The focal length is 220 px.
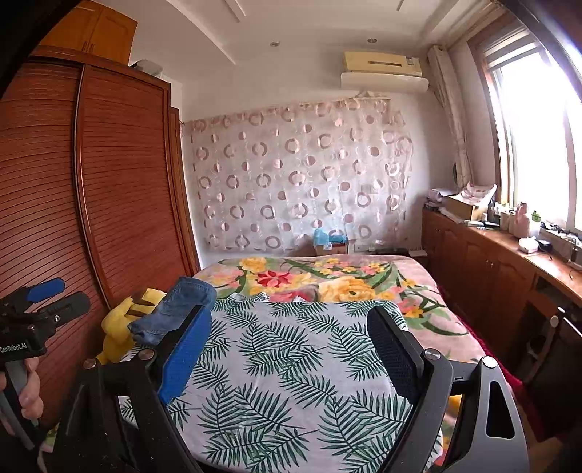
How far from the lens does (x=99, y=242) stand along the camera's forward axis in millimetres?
689

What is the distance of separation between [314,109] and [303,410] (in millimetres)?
2163

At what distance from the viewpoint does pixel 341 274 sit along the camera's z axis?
1290 mm

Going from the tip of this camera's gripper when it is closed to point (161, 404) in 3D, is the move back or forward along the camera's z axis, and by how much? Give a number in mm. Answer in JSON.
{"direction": "back", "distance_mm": 79}

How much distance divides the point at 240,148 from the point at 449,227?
6.537ft

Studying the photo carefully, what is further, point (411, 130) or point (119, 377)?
point (411, 130)

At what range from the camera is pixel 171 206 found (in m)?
1.220

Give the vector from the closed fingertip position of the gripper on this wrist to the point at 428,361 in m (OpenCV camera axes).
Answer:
(0.052, 0.006, -0.063)

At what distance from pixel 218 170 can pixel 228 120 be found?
51.8cm

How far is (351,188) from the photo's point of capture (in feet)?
6.489

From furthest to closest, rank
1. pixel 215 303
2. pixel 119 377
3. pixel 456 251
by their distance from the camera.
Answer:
1. pixel 456 251
2. pixel 215 303
3. pixel 119 377

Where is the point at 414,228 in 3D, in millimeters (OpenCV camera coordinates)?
(1262, -208, 1991)

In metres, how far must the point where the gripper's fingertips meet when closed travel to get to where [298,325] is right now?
0.358

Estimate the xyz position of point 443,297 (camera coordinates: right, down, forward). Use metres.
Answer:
(1.299, 0.400, 1.530)

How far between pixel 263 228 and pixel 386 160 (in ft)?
4.483

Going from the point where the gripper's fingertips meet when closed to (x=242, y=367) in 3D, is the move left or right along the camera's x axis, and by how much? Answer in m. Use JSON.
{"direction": "left", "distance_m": 0.083}

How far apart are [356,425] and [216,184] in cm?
223.8

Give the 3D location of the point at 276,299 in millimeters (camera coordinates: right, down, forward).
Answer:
(-61, 247, 1086)

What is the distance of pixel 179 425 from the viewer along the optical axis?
0.223 meters

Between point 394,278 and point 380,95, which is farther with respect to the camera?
point 380,95

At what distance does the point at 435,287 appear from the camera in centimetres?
101.0

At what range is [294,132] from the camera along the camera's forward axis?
6.145 feet

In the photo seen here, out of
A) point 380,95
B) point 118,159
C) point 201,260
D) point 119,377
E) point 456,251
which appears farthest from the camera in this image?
point 201,260

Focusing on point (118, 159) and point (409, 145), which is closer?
point (118, 159)

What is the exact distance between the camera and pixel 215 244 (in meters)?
2.324

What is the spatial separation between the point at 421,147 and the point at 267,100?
1573 mm

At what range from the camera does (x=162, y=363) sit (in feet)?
0.220
